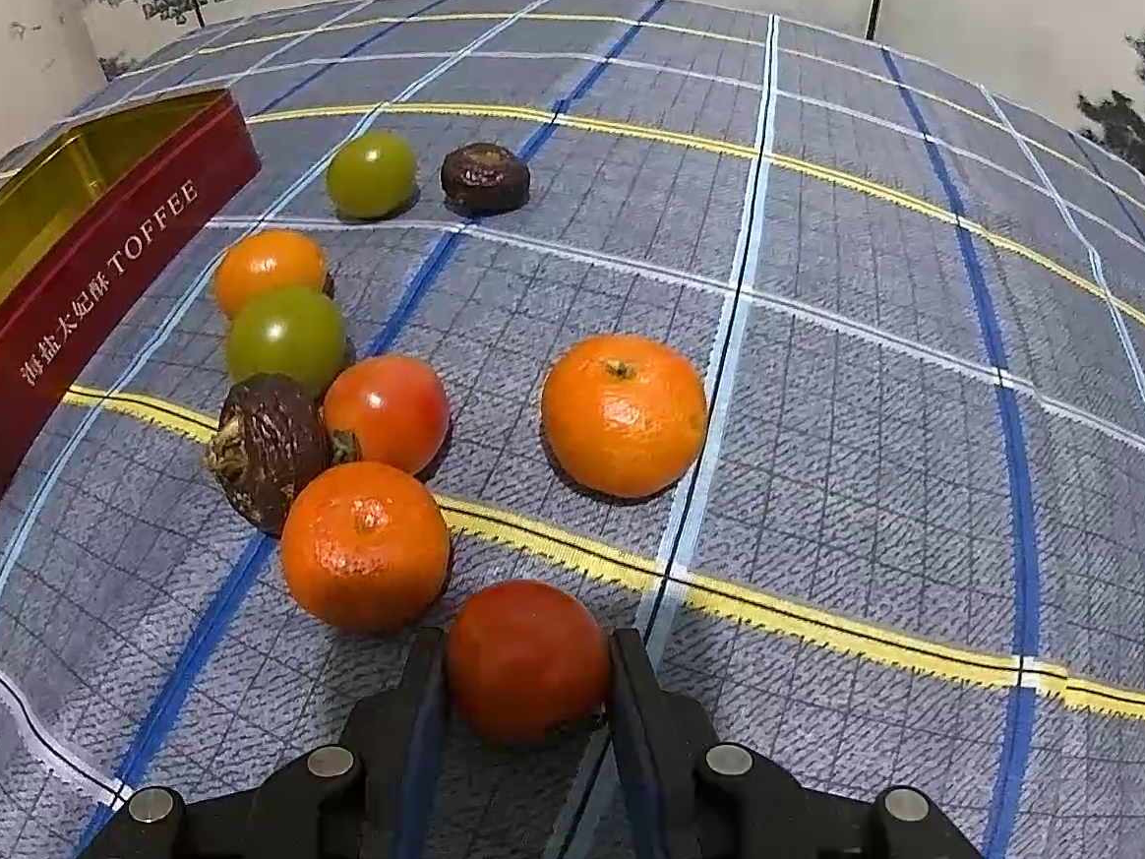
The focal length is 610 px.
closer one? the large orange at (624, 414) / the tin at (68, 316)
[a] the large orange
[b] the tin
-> a
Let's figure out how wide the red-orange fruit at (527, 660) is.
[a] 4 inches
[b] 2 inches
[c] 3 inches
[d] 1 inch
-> d
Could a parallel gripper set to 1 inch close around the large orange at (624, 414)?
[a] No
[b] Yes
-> a
